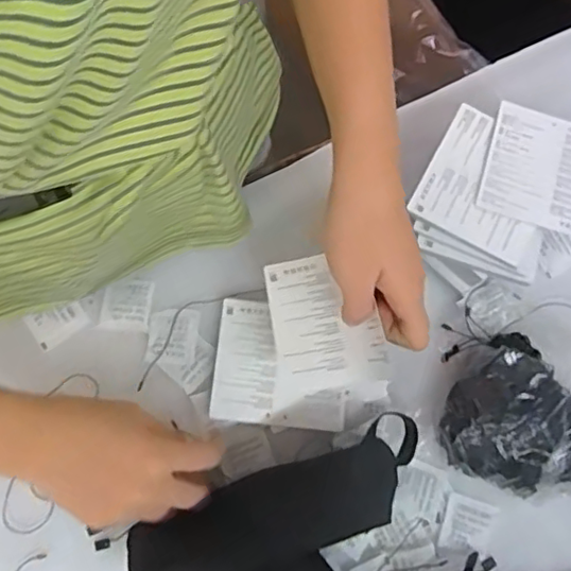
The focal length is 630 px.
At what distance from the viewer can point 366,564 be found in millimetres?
468

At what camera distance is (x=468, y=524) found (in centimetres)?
47.8

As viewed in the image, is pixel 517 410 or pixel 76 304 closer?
pixel 517 410

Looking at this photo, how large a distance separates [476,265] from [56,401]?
301 millimetres

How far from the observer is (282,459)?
1.612 ft

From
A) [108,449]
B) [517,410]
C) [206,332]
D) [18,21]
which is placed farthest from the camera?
[206,332]

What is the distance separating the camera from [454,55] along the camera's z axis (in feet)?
2.463

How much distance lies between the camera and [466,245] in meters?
0.458

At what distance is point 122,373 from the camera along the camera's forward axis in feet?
1.675

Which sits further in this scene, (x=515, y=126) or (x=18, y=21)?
(x=515, y=126)

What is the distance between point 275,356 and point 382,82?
0.737ft

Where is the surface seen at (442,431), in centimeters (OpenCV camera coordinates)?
(11.7, 10.9, 47.9)

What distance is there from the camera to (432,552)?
1.556 feet

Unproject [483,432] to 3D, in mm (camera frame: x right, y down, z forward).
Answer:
(142, 105, 458)

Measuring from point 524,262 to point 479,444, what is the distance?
0.443 ft

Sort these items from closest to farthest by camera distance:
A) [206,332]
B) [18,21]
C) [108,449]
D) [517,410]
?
[18,21]
[108,449]
[517,410]
[206,332]

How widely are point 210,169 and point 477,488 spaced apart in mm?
308

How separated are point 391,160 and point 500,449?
228mm

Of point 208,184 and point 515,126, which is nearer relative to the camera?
point 208,184

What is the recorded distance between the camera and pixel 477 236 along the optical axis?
1.508 feet

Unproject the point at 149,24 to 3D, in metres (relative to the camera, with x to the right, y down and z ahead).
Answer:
(-0.054, -0.104, 0.249)

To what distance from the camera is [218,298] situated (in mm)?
503

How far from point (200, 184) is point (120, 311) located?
143mm
